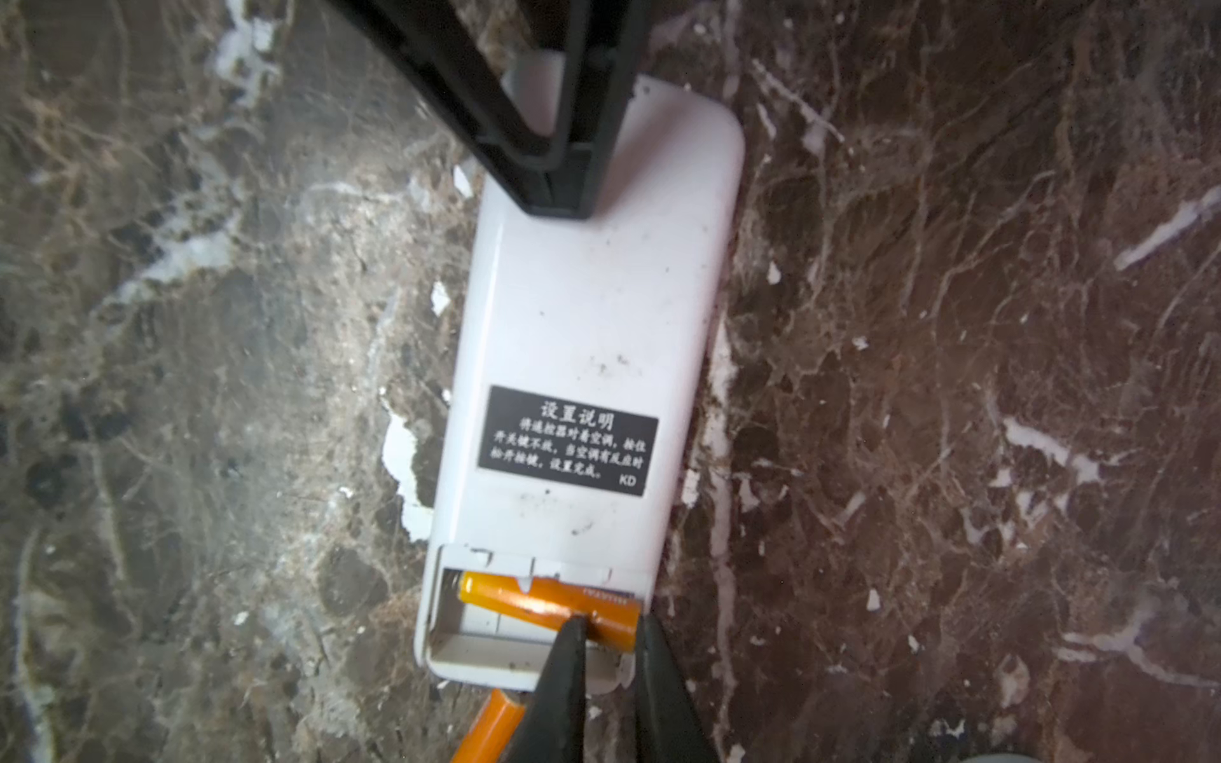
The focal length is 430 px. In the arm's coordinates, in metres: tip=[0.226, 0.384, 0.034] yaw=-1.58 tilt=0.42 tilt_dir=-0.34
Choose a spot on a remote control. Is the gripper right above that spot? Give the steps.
Remote control: at (595, 316)
Where the gripper would land: (600, 639)
Error right in the picture: about -0.001 m
Error up in the picture: about 0.066 m
Picture right, in the arm's axes = (cos(yaw), sin(yaw)) = (cos(-1.58), sin(-1.58)) = (-0.009, -1.000)
Picture up, in the arm's axes = (-sin(yaw), cos(yaw)) = (1.000, -0.009)
Move = error right * picture right + error up * picture up = -0.001 * (-0.009, -1.000) + 0.066 * (1.000, -0.009) = (0.066, 0.000) m
Goal = tip + move = (0.226, 0.384) + (0.066, 0.000) = (0.292, 0.384) m
Distance to move = sqrt(0.066^2 + 0.000^2) = 0.066 m
Lined up (within 0.02 m)? 0.066 >= 0.02, so no
